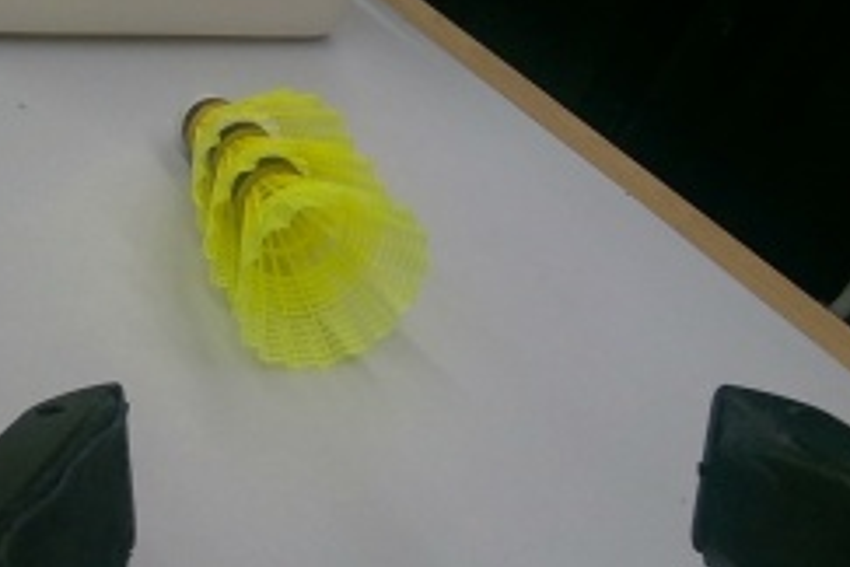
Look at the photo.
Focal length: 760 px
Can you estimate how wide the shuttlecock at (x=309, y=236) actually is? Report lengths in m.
Around 0.062m.
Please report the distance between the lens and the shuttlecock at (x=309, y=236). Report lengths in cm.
Around 27.1cm.
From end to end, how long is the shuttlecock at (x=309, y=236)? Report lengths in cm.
Around 10.0cm.
